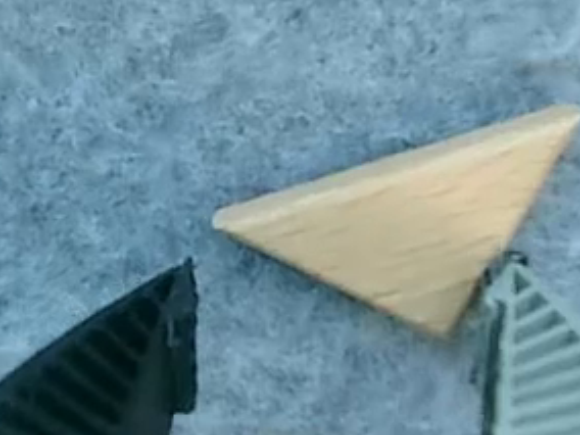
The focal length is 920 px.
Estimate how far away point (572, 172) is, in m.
0.12
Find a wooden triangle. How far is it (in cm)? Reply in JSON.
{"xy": [413, 229], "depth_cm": 11.9}
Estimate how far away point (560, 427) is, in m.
0.09
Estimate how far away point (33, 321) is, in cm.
13.6
